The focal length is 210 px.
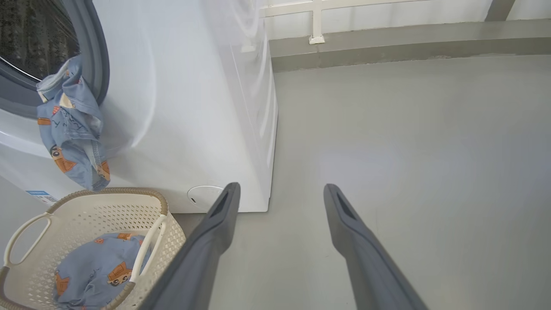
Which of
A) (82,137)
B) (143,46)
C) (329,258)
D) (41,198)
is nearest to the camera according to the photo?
(143,46)

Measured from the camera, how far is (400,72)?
31.78 inches

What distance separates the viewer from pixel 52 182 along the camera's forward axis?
42.9cm

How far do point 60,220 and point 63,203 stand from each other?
3.3 centimetres

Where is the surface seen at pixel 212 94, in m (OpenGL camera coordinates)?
(-0.071, 0.069, -0.248)

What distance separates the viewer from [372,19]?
955 mm

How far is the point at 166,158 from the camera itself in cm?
34.1

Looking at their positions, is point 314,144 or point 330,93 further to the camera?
point 330,93

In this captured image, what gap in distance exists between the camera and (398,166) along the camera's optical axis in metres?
0.510

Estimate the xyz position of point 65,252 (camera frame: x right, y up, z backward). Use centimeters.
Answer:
(-42.2, -19.9, -41.1)

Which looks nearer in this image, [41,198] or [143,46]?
[143,46]

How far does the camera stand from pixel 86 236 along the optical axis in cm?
45.2

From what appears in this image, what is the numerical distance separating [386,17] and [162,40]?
1091 mm

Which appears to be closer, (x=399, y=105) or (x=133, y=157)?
(x=133, y=157)

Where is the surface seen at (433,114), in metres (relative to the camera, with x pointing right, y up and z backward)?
(0.472, 0.117, -0.617)

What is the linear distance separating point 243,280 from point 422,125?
606 millimetres

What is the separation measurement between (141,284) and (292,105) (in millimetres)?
633

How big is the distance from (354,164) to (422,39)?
708 mm

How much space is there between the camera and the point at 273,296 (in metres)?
0.362

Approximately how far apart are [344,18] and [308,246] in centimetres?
100.1

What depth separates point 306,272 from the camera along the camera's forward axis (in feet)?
1.246

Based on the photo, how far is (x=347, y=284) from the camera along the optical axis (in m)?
0.356

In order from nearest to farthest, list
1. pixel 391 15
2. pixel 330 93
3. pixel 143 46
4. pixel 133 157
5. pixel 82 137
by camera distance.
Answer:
1. pixel 143 46
2. pixel 82 137
3. pixel 133 157
4. pixel 330 93
5. pixel 391 15
